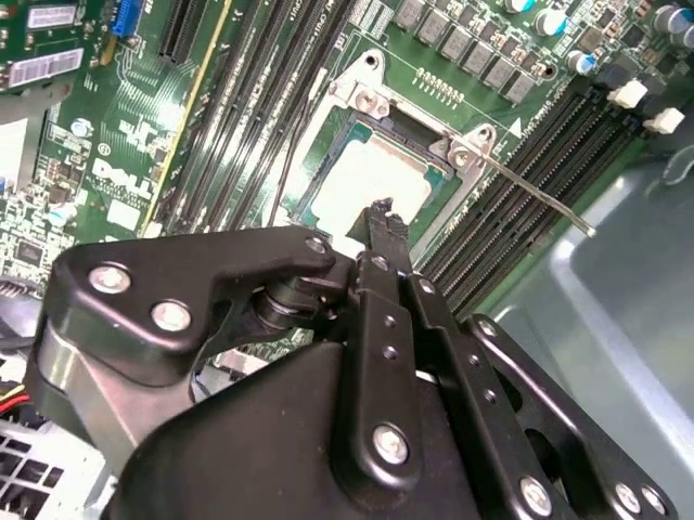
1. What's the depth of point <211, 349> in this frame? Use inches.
About 3.9 inches
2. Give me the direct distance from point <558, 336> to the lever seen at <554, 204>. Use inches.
About 2.3 inches
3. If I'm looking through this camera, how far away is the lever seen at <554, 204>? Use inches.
About 7.5 inches
